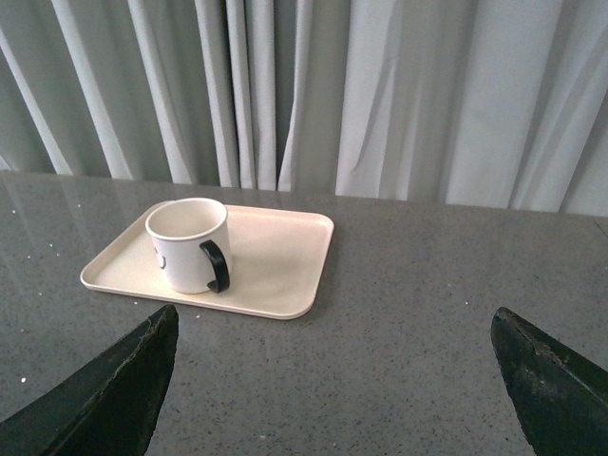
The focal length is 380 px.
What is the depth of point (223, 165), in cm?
69.8
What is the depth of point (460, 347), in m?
0.391
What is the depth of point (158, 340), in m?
0.085
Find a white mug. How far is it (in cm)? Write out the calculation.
Pixel: (186, 228)
Edges: (185, 199), (193, 293)
Size in the image = sqrt((193 - 185)**2 + (293 - 199)**2) = 94 px
True size ~ 12.0 cm
Depth = focal length * true size / size in the image = 380 * 12.0 / 94 = 48.5 cm
